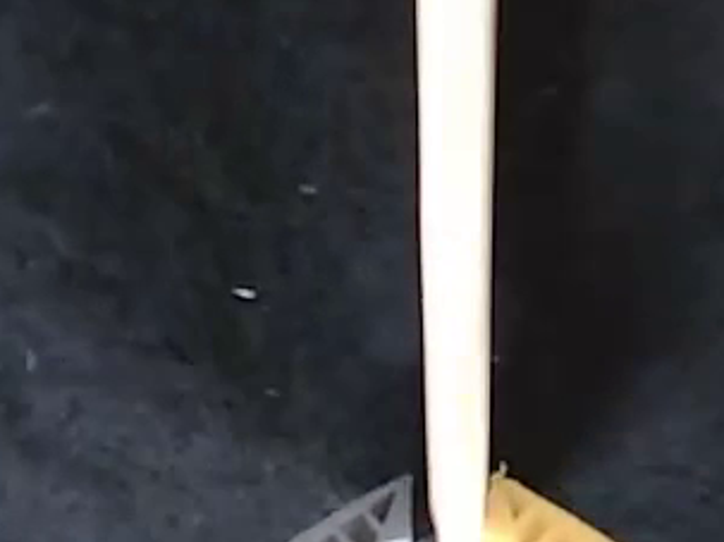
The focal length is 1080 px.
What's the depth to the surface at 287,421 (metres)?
0.118 m.
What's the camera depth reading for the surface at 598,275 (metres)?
0.108 m.
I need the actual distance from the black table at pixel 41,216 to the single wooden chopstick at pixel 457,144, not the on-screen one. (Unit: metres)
0.041 m.
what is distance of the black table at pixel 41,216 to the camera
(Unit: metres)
0.111 m.
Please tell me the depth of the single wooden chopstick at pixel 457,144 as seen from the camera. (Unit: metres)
0.104 m.
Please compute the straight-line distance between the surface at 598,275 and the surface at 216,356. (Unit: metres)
0.040 m.
